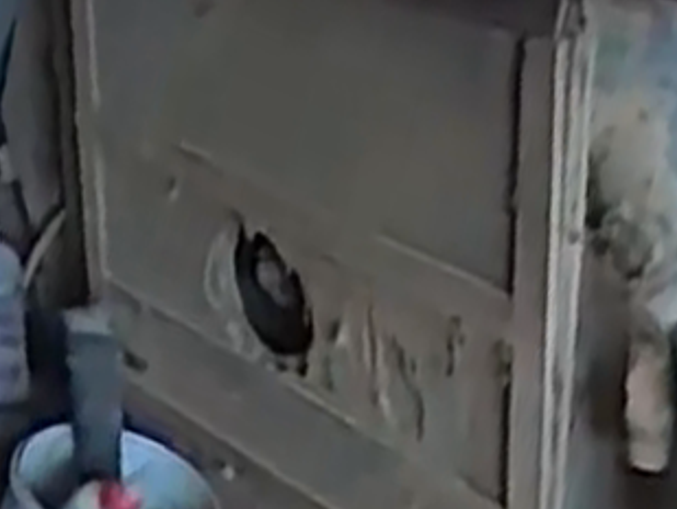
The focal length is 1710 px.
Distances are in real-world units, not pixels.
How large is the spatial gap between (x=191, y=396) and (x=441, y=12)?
555mm

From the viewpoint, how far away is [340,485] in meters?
1.450

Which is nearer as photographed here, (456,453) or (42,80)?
(456,453)

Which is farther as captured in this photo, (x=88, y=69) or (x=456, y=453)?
(x=88, y=69)

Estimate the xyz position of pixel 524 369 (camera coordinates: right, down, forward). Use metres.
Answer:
(0.129, 0.080, 1.197)

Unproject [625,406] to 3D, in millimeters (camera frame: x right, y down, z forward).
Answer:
(197, 105, 1190)

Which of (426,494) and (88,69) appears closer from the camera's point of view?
(426,494)

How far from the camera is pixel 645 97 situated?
1.300 metres

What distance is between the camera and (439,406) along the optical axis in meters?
1.311

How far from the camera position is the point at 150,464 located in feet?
5.260

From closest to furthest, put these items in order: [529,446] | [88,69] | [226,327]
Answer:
[529,446]
[226,327]
[88,69]

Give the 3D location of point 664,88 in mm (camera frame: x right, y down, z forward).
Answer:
(239, -121, 1275)

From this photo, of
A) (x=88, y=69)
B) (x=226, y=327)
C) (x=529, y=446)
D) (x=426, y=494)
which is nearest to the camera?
(x=529, y=446)

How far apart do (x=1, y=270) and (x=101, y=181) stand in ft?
0.666

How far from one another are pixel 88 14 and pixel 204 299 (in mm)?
358

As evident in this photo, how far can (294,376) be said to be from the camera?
1.490m

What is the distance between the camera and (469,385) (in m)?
1.250

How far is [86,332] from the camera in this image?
1648mm

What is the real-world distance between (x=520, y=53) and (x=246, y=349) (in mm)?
480

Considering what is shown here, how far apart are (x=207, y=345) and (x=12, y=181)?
57.5 centimetres

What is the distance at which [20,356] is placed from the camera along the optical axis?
187.1cm

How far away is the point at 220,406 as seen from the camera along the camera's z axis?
161.9 centimetres

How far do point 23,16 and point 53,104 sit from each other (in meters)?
0.117
